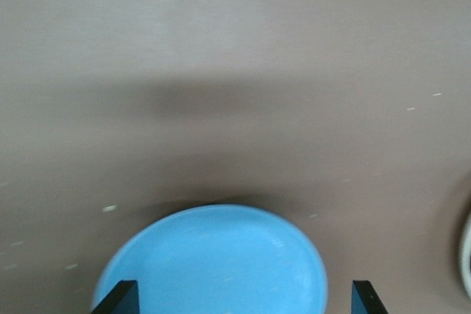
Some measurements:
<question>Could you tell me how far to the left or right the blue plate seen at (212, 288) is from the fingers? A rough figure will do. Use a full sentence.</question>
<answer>The side-to-side move that centers the gripper on the blue plate seen at (212, 288) is 4 cm to the left.</answer>
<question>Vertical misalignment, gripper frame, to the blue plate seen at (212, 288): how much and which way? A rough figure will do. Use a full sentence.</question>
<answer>To line the gripper up with the blue plate seen at (212, 288) in its own frame, it must move 8 cm down.</answer>
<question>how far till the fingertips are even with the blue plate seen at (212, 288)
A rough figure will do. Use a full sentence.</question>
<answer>The remaining forward travel before the fingers are even with the blue plate seen at (212, 288) is 16 cm.</answer>
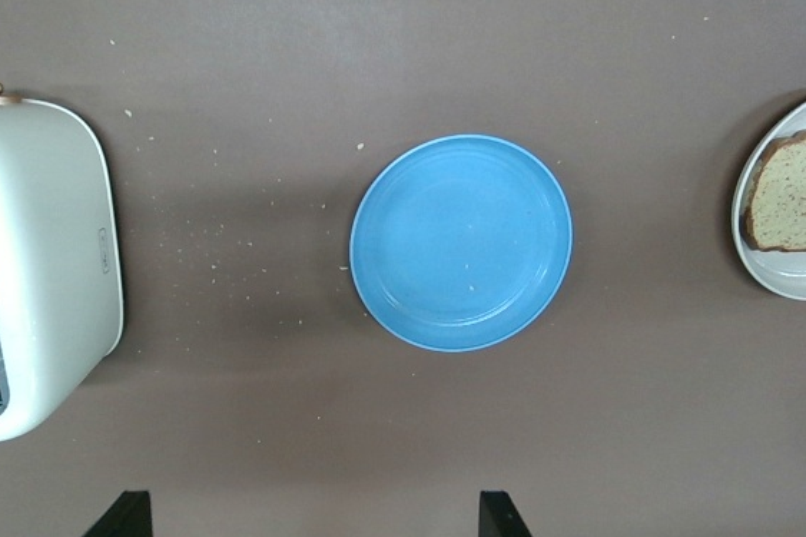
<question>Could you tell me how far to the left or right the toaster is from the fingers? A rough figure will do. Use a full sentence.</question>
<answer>The side-to-side move that centers the gripper on the toaster is 19 cm to the left.</answer>
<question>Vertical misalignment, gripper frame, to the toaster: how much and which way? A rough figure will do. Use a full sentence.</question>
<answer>To line the gripper up with the toaster in its own frame, it must move 7 cm up.</answer>
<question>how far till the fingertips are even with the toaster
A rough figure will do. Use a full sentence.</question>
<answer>The remaining forward travel before the fingers are even with the toaster is 19 cm.</answer>
